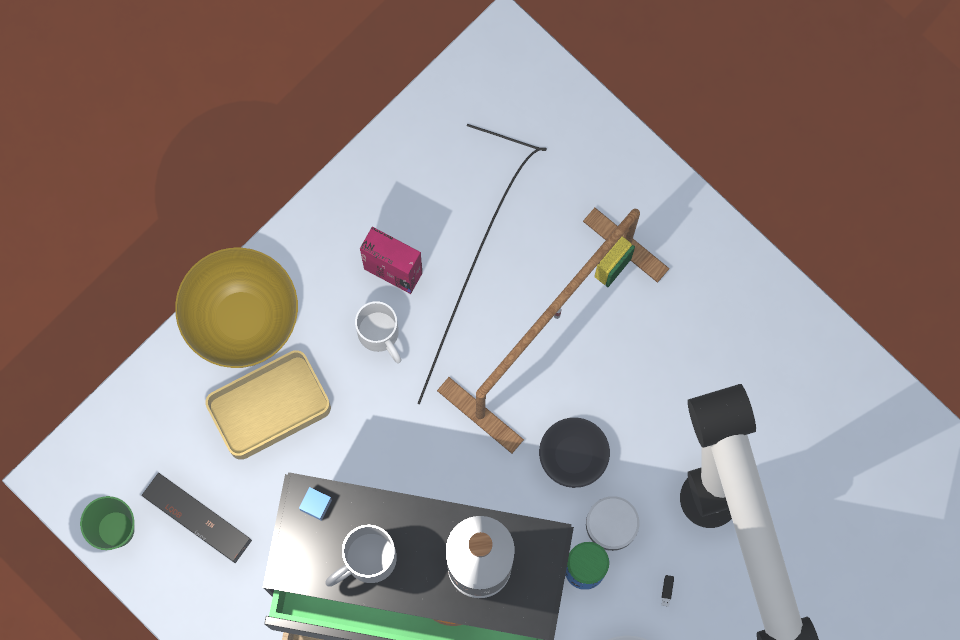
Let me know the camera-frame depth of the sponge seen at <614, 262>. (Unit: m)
3.82 m
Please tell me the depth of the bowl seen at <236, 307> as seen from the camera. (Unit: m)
3.95 m
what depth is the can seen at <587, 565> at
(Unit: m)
3.76 m
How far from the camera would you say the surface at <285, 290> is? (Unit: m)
3.92 m
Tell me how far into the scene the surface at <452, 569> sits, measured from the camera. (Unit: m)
3.08 m
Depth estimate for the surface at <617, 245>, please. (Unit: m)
3.83 m
